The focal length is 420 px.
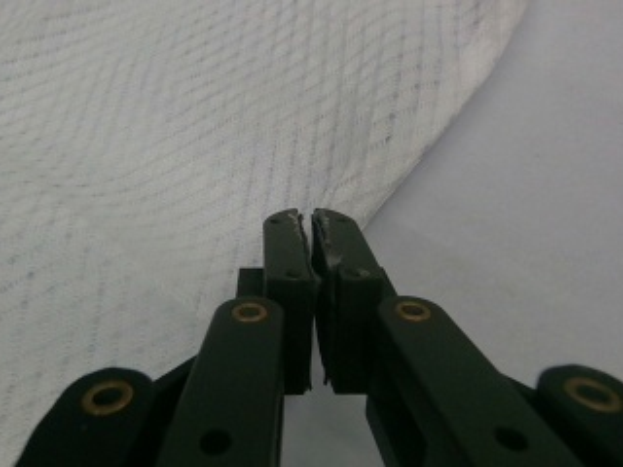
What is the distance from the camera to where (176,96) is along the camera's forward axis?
14.8 cm

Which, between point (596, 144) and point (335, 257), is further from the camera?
point (596, 144)

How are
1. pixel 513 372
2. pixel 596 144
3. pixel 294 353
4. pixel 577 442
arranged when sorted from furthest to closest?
pixel 596 144 → pixel 513 372 → pixel 294 353 → pixel 577 442

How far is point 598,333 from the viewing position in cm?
11.4

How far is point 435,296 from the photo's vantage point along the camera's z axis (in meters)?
0.119

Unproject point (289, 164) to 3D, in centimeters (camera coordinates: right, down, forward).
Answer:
(-0.7, -2.1, 12.7)

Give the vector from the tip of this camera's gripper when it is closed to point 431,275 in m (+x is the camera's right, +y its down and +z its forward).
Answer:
(0.033, 0.005, 0.008)

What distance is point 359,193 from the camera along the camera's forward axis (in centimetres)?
11.5

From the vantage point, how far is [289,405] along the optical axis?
10.9 cm

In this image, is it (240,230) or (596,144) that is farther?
(596,144)

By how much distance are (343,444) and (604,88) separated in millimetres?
138

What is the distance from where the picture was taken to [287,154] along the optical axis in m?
0.136

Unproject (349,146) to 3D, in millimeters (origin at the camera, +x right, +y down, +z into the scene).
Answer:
(11, -26, 127)

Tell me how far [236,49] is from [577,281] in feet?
0.437

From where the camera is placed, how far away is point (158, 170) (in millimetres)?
139

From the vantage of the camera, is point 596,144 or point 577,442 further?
point 596,144

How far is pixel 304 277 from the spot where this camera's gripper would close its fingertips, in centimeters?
3.6

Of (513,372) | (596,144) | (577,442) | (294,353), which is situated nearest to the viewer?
(577,442)

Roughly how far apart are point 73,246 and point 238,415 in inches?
3.42

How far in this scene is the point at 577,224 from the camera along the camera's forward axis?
126 mm

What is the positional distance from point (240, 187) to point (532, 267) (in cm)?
8.5

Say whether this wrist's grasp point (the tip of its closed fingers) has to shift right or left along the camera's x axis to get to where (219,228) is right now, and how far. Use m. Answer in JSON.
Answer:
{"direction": "left", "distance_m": 0.026}

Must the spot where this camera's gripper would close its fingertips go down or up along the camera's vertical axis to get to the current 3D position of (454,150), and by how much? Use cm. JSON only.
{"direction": "up", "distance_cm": 3.2}

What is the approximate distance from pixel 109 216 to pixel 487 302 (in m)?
0.110

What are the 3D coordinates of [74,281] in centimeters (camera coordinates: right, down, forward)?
(-6.3, 1.3, 10.8)

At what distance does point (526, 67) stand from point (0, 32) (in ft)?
0.660

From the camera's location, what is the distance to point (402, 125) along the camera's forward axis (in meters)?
0.138
